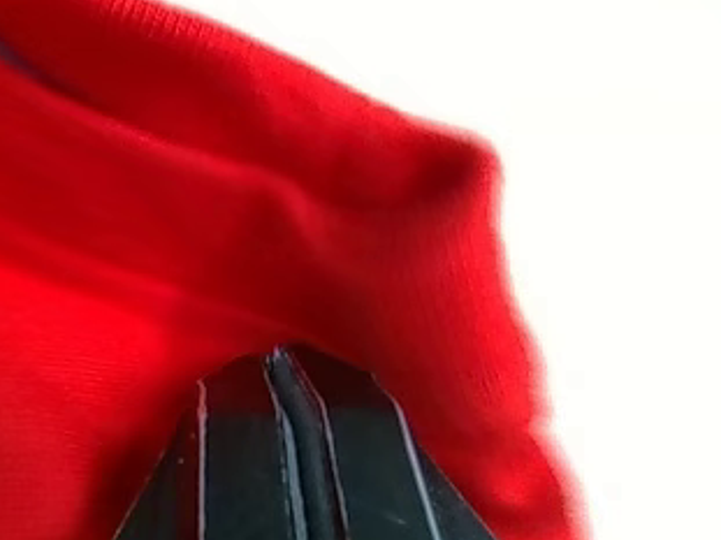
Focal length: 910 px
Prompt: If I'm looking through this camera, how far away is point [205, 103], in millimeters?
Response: 90

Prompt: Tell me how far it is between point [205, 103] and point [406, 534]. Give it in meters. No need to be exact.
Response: 0.05

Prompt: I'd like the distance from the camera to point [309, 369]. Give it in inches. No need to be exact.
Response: 3

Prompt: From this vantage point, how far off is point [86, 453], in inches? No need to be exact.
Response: 3

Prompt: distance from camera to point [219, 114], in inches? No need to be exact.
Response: 4

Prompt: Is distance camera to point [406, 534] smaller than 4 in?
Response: yes

